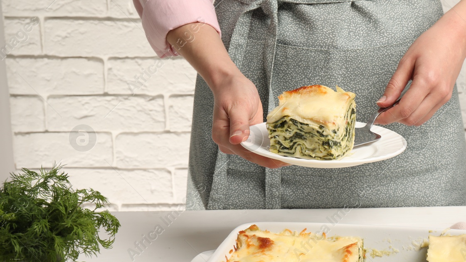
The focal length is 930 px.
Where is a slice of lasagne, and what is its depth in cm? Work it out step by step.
Location: (313, 123)
Edges: (268, 131), (355, 116)
Apparent size = sqrt((355 - 268)^2 + (131 - 116)^2) = 88 px
Real size: about 10.5 cm
Depth = focal length * real size / apparent size = 930 * 10.5 / 88 = 111.0 cm
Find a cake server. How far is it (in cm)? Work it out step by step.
Location: (367, 129)
Edges: (354, 147), (410, 80)
Apparent size = sqrt((410 - 354)^2 + (147 - 80)^2) = 87 px
Real size: about 10.8 cm
Depth = focal length * real size / apparent size = 930 * 10.8 / 87 = 115.4 cm
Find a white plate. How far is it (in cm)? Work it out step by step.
Location: (348, 160)
Edges: (242, 144), (405, 148)
Apparent size = sqrt((405 - 242)^2 + (148 - 144)^2) = 163 px
Real size: about 19.5 cm
Depth = focal length * real size / apparent size = 930 * 19.5 / 163 = 111.3 cm
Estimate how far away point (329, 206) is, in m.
1.362
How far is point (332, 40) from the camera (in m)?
1.297
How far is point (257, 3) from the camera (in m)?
1.283
